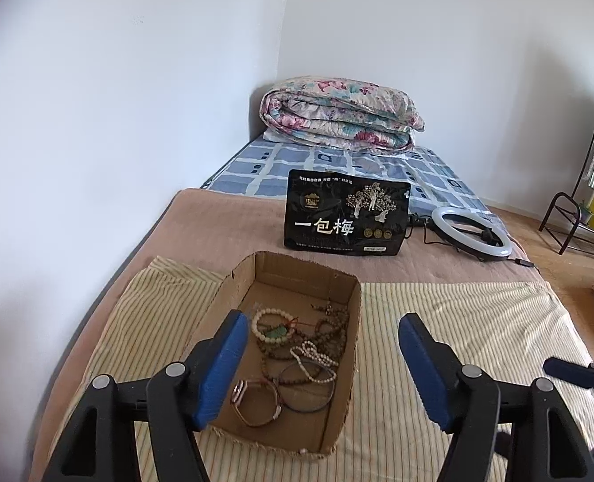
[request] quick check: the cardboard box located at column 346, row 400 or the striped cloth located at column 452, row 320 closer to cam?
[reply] the cardboard box
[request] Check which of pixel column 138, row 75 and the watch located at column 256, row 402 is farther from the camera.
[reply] pixel column 138, row 75
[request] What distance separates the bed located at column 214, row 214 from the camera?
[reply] 605 millimetres
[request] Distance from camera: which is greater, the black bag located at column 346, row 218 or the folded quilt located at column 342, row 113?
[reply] the folded quilt
